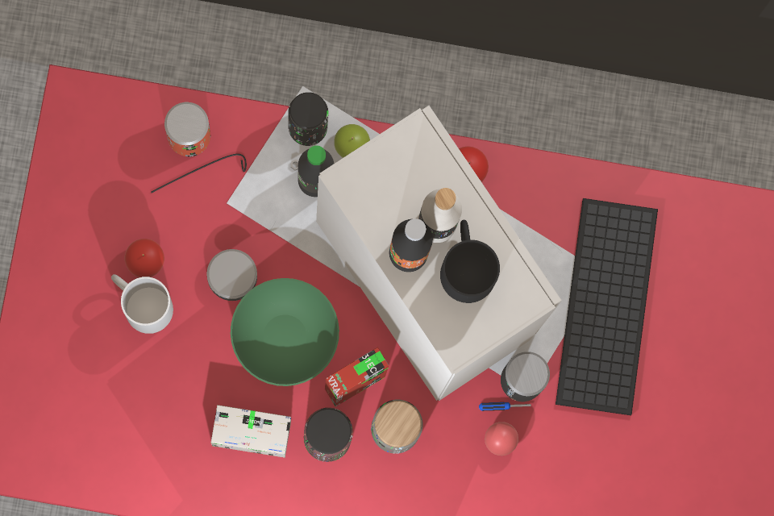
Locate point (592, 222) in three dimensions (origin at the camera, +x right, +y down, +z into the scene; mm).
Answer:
(351, -60, 4387)

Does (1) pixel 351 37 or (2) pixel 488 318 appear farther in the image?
(1) pixel 351 37

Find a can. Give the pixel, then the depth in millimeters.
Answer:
(525, 376), 4248 millimeters

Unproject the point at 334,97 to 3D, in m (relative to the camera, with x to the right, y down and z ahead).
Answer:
(-0.106, -0.327, 5.244)

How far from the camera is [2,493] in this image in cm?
430.0

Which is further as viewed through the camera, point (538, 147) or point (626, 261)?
point (538, 147)

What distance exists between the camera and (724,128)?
5.264 metres

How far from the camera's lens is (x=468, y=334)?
12.892 ft

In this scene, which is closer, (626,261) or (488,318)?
(488,318)

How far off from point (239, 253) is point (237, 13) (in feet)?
3.443

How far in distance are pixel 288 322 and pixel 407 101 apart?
1.012m

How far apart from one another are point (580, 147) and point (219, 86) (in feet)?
2.456

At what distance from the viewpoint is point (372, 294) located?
13.985 ft

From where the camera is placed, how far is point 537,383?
4.248m

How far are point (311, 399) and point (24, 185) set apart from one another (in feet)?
3.659

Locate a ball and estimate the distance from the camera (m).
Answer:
[501, 439], 4.287 m

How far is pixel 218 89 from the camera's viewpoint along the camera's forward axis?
5238mm

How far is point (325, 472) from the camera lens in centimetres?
432.5

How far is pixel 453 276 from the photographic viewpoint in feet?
12.919
